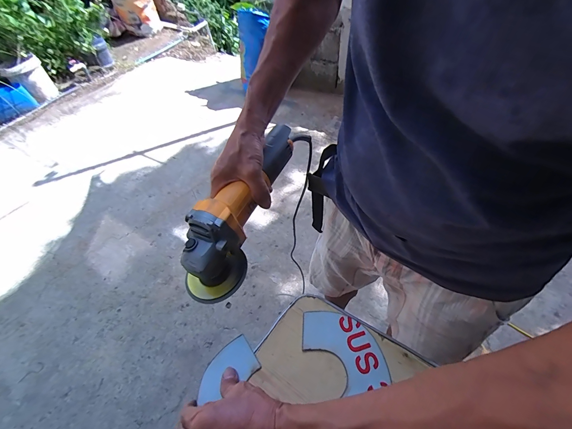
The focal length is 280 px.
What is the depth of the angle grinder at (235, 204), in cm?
41.5
